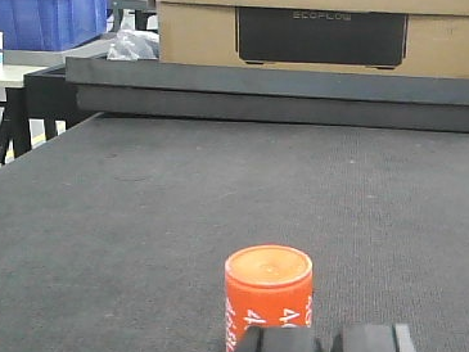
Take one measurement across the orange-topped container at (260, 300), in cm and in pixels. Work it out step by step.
Real span ≈ 4.4 cm
Edge pixels: (226, 300), (311, 300)
Span in the image = 311 − 226 = 85 px
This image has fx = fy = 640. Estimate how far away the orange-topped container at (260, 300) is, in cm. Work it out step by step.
Distance = focal length × real span ÷ span in the image = 640 × 4.4 ÷ 85 = 33.1 cm
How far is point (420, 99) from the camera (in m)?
0.905
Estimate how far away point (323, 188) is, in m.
0.682
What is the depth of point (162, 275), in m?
0.488
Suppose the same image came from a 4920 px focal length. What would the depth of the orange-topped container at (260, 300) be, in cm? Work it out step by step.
Distance = focal length × real span ÷ span in the image = 4920 × 4.4 ÷ 85 = 254.7 cm
